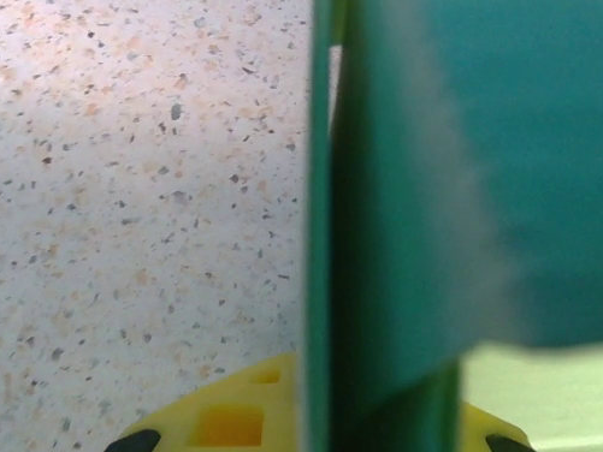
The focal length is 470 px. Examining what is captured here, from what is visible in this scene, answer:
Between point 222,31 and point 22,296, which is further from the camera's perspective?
point 222,31

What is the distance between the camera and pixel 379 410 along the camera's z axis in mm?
70

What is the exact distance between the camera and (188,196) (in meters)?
0.14

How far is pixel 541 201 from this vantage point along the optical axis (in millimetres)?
132

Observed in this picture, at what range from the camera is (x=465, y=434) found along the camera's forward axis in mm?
61

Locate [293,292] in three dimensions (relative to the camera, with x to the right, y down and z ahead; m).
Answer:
(-0.002, 0.019, 0.134)

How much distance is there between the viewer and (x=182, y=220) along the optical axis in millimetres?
139

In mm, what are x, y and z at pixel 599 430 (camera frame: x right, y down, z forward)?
(81, 55, 125)

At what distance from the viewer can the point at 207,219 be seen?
139 mm

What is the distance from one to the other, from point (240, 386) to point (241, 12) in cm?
12.8

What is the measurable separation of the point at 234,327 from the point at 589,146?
0.12m

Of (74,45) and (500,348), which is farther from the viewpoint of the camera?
(74,45)

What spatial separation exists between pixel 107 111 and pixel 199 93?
0.03 meters

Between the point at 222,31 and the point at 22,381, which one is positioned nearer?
the point at 22,381

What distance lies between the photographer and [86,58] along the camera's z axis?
0.15 metres

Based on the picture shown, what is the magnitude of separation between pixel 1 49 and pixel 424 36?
14.0 centimetres

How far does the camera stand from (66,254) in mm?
136

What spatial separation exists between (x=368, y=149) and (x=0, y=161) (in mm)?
112

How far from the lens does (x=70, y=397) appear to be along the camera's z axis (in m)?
0.13

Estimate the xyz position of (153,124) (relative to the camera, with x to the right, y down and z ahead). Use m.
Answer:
(-0.046, -0.032, 0.147)

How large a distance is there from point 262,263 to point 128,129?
6.0cm
